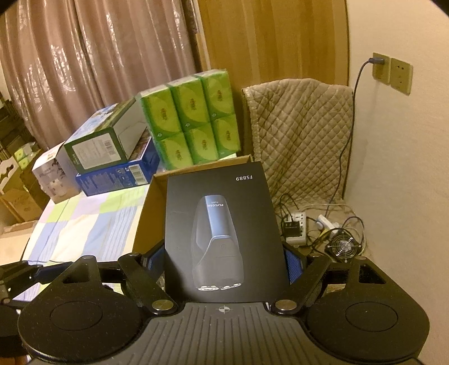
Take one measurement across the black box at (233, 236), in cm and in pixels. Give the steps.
Physical size ≈ 7.0 cm
Endpoints: (165, 247), (278, 229)
Size in pixels = √((278 - 165)² + (247 - 229)²) = 114 px
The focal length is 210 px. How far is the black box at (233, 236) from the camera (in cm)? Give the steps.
Depth = focal length · physical size / size in pixels = 210 · 7.0 / 114 = 12.9 cm
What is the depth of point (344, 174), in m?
0.777
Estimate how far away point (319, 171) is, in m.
0.771
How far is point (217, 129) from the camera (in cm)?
59.7
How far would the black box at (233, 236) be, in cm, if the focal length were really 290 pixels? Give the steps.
Depth = focal length · physical size / size in pixels = 290 · 7.0 / 114 = 17.8 cm
